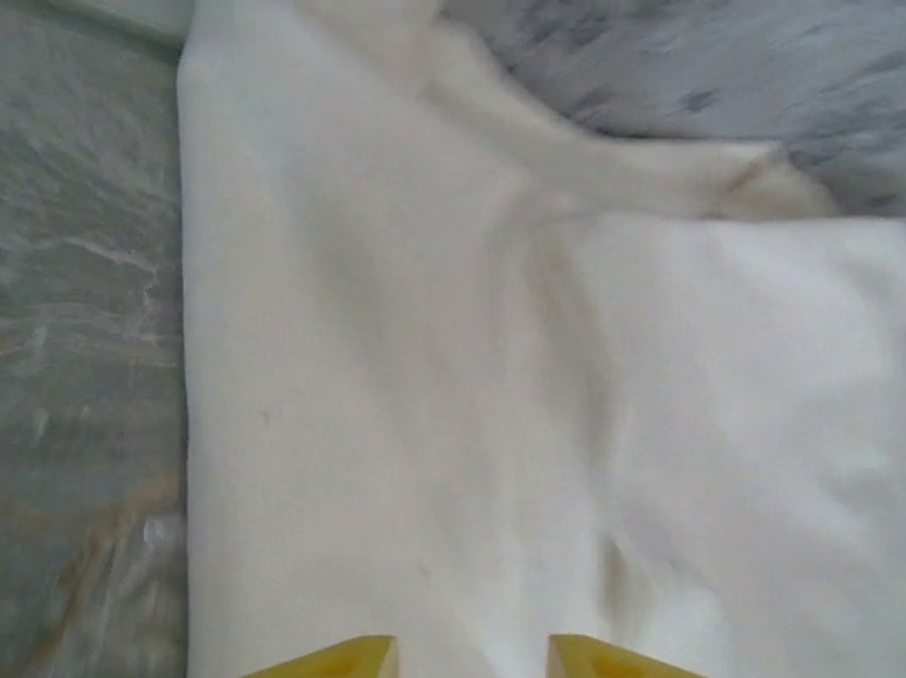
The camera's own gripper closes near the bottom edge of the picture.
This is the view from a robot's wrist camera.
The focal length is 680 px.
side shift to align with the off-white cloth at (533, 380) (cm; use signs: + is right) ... +1.8
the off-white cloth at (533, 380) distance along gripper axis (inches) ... 4.6
